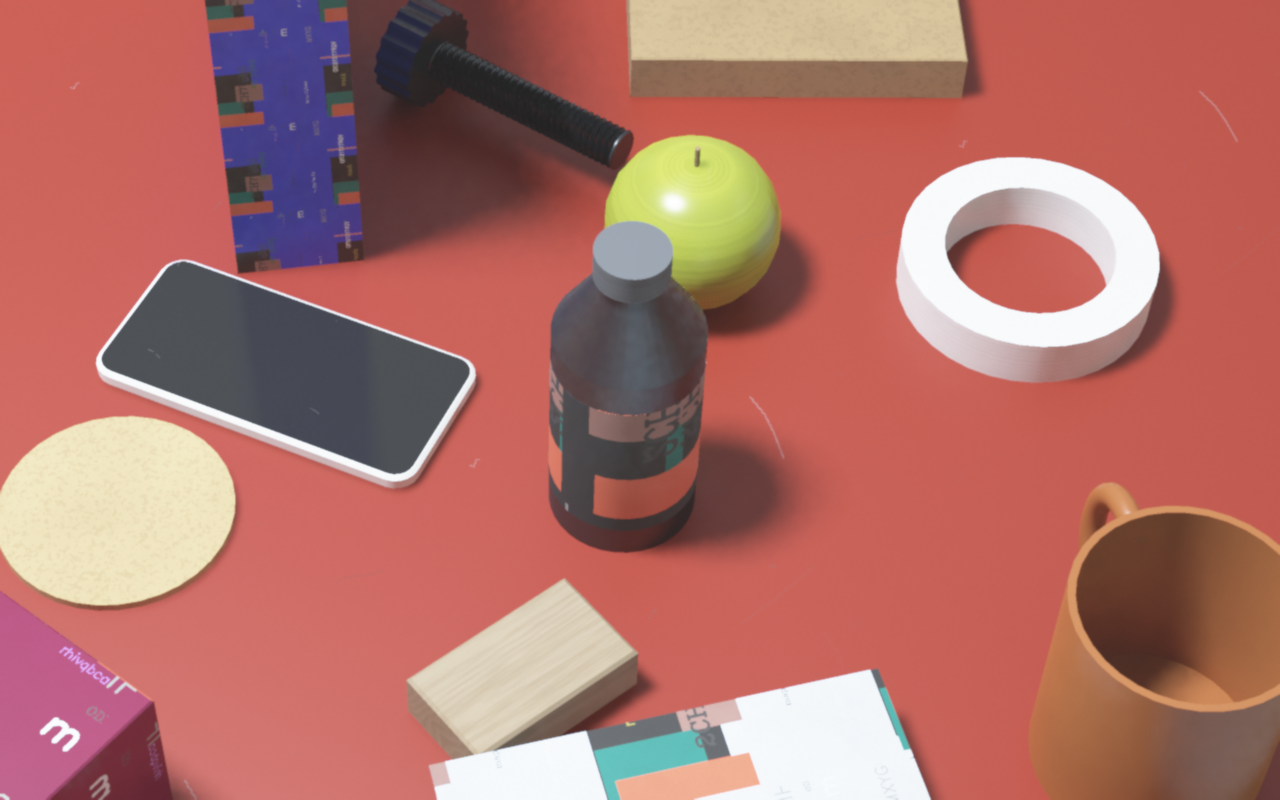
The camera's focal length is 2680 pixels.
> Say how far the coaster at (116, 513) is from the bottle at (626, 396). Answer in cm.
22.7 centimeters
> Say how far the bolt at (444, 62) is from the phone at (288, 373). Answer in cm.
18.2 centimeters
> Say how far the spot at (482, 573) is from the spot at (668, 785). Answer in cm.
14.1 centimeters
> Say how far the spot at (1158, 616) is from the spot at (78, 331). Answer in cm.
47.5 centimeters
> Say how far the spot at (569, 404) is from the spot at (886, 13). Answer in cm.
33.2 centimeters
